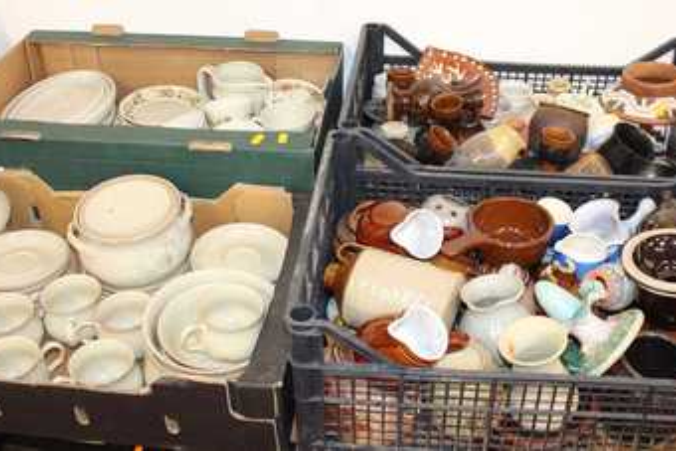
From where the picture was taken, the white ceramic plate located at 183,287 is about 171.1 centimeters away.
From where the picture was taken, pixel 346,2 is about 219.2 centimeters away.
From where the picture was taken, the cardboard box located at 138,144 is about 183.2 centimeters away.
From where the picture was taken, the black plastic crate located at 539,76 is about 210.2 centimeters away.
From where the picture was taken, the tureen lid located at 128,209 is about 177.8 centimeters away.
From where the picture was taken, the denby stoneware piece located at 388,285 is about 160.4 centimeters away.
